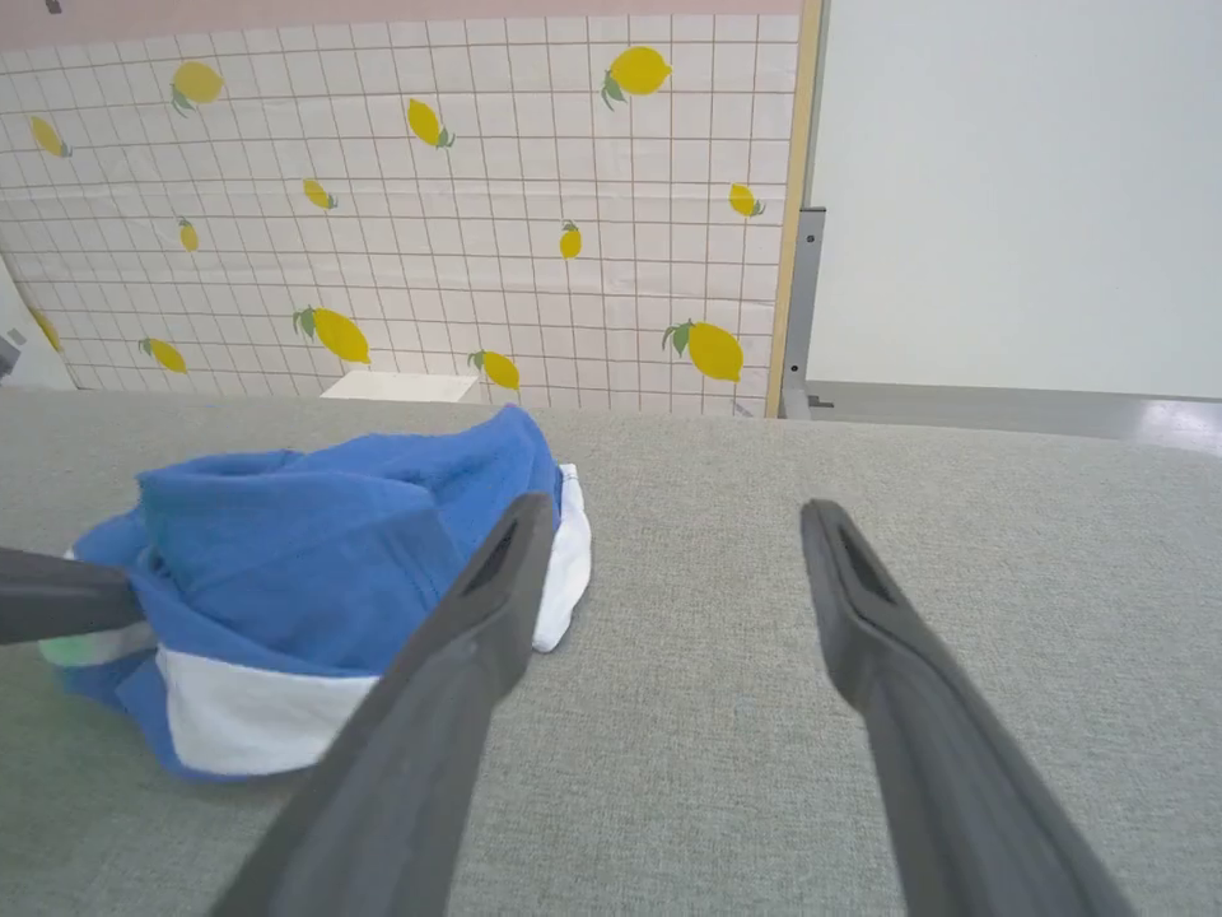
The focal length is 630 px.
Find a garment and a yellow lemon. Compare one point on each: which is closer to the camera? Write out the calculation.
Garment: pixel (294, 552), depth ≈ 20.5 cm
Yellow lemon: pixel (702, 339), depth ≈ 92.6 cm
Comparison: 20.5 < 92.6
Closer to the camera: garment
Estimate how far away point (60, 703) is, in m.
0.240
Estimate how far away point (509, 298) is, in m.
0.933
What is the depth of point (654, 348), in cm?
94.3
